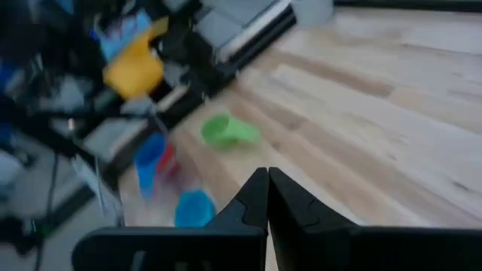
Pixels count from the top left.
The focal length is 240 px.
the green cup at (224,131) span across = 6 cm
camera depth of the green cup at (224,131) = 46 cm
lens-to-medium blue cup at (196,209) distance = 41 cm
